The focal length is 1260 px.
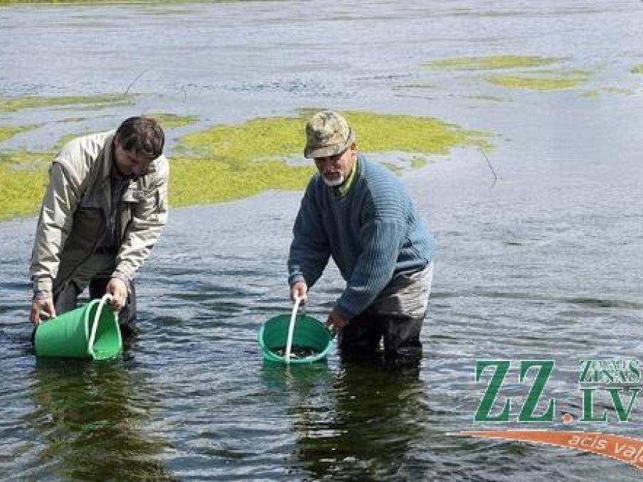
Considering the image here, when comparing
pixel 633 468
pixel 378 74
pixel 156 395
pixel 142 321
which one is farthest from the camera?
pixel 378 74

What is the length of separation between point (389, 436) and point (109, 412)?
1545 mm

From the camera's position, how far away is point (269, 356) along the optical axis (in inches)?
272

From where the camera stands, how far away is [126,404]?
22.6ft

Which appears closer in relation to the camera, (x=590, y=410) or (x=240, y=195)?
(x=590, y=410)

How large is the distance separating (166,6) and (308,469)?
5017 centimetres

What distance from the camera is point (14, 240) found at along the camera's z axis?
38.2 feet

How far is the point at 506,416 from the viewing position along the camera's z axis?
661 cm

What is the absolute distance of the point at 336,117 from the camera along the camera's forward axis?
20.3 feet

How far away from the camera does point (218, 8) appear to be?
52642 millimetres

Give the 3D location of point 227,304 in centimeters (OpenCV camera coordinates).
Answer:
(-68, 46, 916)

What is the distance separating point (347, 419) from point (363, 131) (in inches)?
443

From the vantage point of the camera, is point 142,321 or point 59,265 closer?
point 59,265

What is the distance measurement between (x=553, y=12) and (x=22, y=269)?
1523 inches

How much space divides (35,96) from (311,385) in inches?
649

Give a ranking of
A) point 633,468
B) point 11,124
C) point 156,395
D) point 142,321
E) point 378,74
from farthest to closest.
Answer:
point 378,74 > point 11,124 > point 142,321 > point 156,395 > point 633,468

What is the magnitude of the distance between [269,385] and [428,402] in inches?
36.9

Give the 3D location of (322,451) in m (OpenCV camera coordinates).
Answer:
(0.01, 1.03, 6.14)

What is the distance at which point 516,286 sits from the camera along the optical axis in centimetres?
957

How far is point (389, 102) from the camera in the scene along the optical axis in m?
21.0

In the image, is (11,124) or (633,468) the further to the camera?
(11,124)

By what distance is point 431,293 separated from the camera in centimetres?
938

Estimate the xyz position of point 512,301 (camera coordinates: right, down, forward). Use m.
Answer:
(1.39, 0.44, 9.16)
